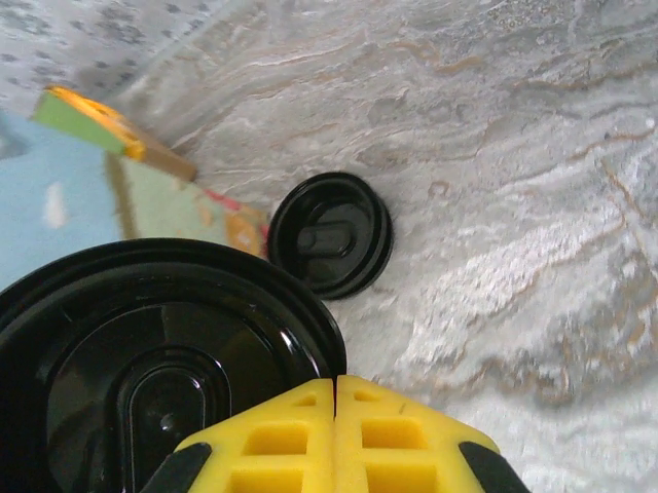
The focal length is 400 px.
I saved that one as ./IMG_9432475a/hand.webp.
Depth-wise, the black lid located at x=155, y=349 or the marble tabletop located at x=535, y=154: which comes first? the black lid
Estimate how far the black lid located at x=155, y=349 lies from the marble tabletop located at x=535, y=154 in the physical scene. 24.7 cm
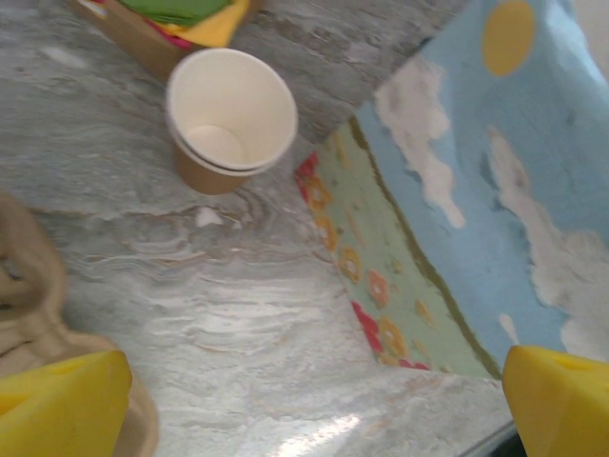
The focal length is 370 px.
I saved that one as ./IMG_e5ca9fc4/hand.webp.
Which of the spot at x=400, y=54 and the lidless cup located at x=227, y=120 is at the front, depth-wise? the lidless cup located at x=227, y=120
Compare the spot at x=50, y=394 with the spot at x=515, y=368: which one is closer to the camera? the spot at x=50, y=394
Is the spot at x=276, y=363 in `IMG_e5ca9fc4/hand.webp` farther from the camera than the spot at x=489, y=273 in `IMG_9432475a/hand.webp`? yes
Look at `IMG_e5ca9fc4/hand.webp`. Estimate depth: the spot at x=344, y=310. 36.8 cm
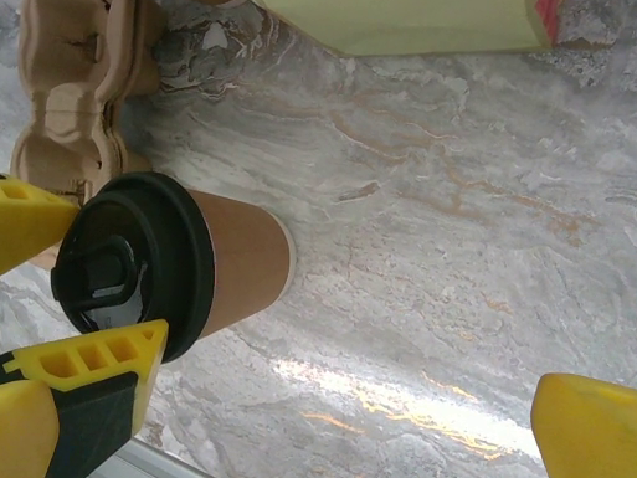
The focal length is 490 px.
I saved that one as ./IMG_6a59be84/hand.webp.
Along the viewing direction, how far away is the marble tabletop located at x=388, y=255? 26.3 cm
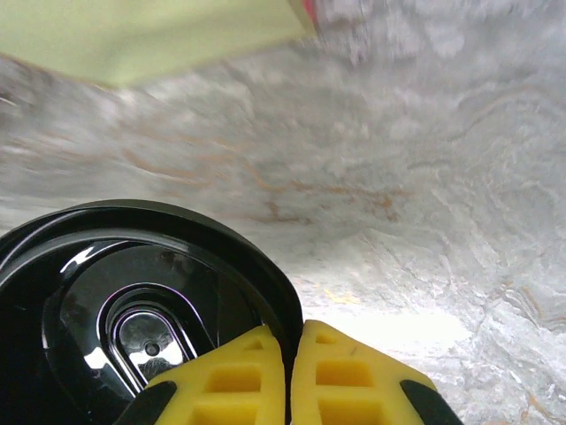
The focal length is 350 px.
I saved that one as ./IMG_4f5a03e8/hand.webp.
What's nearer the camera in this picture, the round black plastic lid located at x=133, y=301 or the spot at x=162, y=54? the round black plastic lid located at x=133, y=301
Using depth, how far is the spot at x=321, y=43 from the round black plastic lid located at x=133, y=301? 12.8 cm
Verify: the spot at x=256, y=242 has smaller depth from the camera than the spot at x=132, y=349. no
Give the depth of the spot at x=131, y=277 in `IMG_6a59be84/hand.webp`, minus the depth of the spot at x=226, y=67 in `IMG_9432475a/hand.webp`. -19.3 cm
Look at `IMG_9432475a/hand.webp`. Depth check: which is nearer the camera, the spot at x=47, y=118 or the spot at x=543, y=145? the spot at x=543, y=145
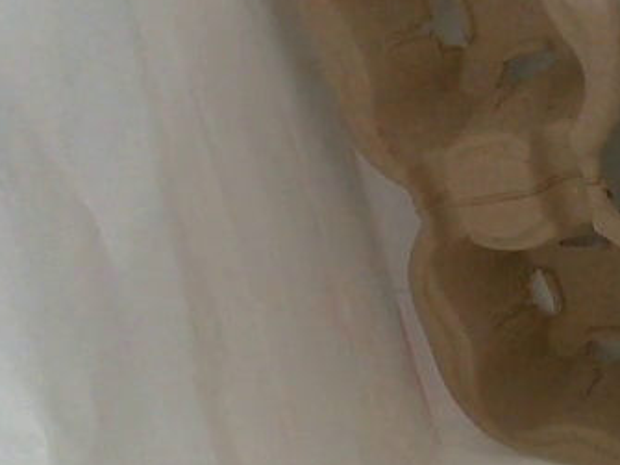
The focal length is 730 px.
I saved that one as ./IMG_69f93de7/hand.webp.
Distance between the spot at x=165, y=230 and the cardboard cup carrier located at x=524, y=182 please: 10.4 cm
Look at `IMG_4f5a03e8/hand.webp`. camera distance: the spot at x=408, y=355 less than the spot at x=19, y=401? no
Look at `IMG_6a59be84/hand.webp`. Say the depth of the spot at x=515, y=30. 19.6 cm
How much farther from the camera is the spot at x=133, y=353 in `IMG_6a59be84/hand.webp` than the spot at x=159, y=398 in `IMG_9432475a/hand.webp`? 6.2 cm
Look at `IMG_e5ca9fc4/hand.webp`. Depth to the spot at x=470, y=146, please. 19.5 cm
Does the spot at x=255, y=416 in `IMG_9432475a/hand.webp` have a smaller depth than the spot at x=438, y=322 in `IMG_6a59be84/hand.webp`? yes
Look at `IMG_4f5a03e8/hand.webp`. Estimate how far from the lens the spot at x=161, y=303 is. 9.4 cm
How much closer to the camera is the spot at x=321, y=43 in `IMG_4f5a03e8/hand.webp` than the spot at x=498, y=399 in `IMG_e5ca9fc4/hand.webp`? 27.2 cm
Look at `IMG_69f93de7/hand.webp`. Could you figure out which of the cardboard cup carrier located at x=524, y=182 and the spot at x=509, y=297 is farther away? the spot at x=509, y=297
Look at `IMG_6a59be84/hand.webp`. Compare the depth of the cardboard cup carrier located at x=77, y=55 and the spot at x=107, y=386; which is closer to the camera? the spot at x=107, y=386
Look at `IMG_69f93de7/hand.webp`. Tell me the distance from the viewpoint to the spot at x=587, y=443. 24.5 cm
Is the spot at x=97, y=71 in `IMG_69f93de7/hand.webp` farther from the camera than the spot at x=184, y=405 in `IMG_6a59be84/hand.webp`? no
